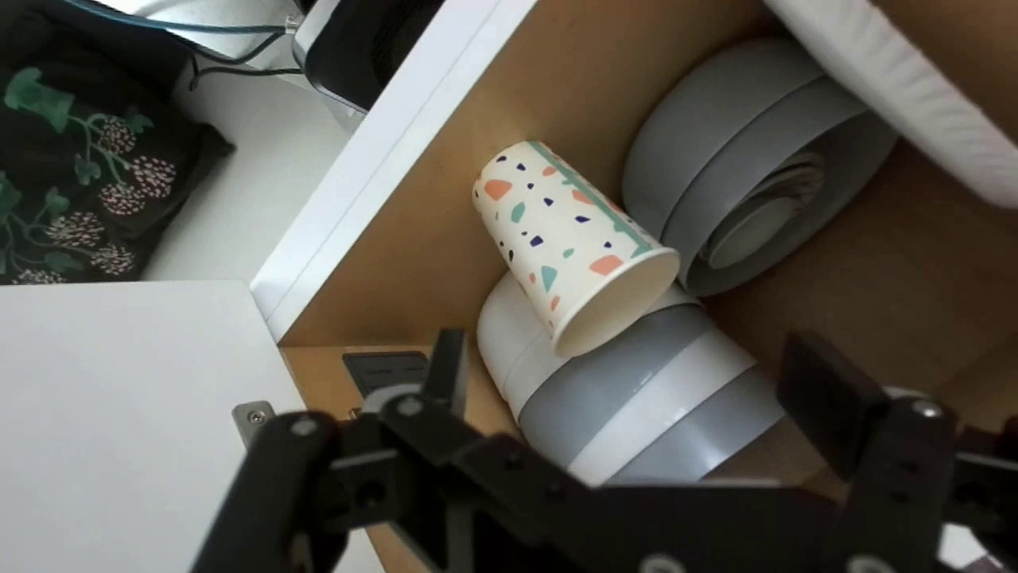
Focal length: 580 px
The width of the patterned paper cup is 7.0 centimeters.
